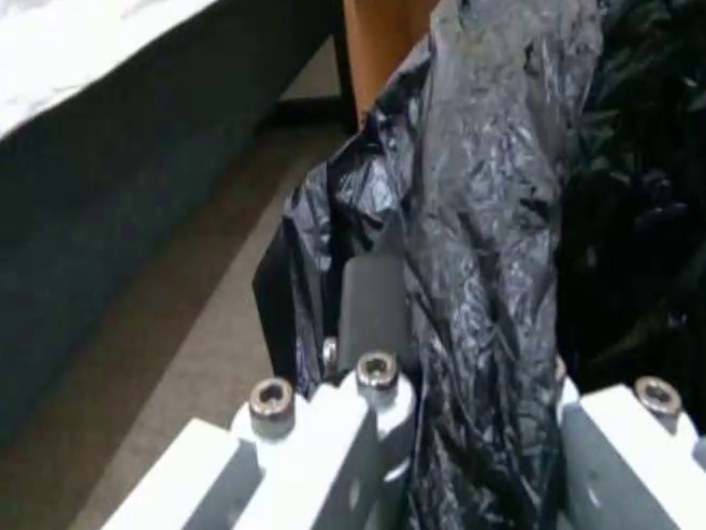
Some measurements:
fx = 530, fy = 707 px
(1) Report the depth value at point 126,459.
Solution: 587 mm
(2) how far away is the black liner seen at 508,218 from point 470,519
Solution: 41 mm
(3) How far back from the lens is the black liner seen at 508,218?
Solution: 98 mm
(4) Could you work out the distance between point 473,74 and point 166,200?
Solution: 436 mm
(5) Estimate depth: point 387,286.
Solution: 114 mm
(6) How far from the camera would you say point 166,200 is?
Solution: 497 mm
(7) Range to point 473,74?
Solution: 110 mm
